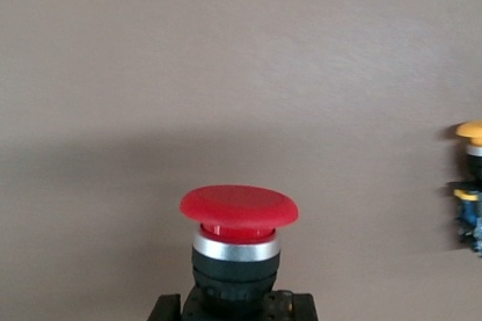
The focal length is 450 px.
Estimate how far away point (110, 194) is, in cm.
27.6
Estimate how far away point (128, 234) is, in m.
0.279
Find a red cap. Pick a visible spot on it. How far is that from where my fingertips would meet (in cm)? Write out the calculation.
Where the fingertips would meet: at (235, 318), depth ≈ 16.4 cm
Red cap: at (238, 205), depth ≈ 14.0 cm
Ahead = object depth - fingertip depth = 14.0 - 16.4 = -2.4 cm
Right of the fingertips ≈ 0.3 cm
Down from the fingertips ≈ -4.4 cm
Total distance = √(ahead² + right² + down²) = √((-2.4)² + 0.3² + (-4.4)²) = 5.0 cm
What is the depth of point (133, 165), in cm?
27.4
